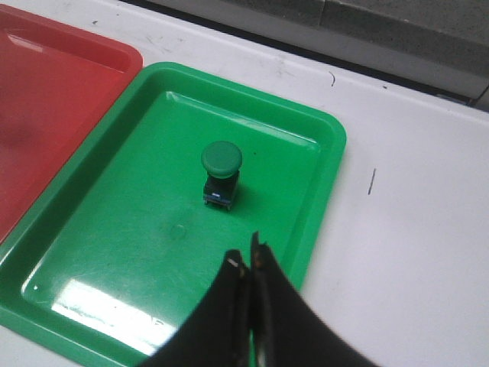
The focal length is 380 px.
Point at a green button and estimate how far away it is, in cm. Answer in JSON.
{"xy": [221, 156], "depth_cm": 34.0}
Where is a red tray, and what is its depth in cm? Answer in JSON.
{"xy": [65, 73], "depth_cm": 48.8}
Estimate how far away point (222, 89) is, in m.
0.456
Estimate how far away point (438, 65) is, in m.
0.474
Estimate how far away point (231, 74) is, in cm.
51.2
